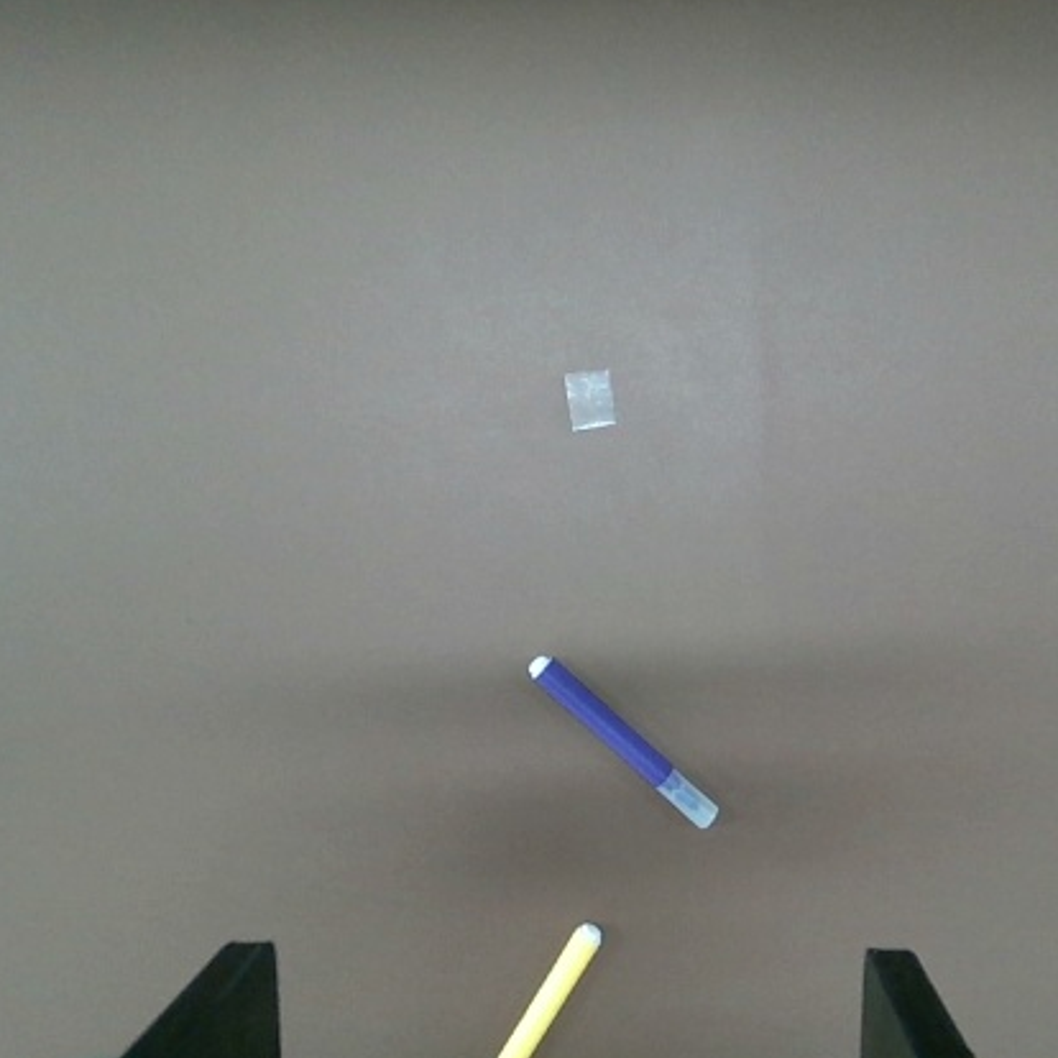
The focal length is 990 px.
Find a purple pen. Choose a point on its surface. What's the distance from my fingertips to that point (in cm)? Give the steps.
Where the fingertips would meet: at (574, 970), depth ≈ 16.4 cm
Purple pen: at (553, 675), depth ≈ 53.8 cm
Ahead = object depth - fingertip depth = 53.8 - 16.4 = 37.4 cm
Right of the fingertips ≈ -3.5 cm
Down from the fingertips ≈ -1.9 cm
Total distance = sqrt(ahead^2 + right^2 + down^2) = sqrt(37.4^2 + (-3.5)^2 + (-1.9)^2) = 37.6 cm
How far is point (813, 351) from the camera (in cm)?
52.7
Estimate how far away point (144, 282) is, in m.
0.52
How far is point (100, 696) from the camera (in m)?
0.55
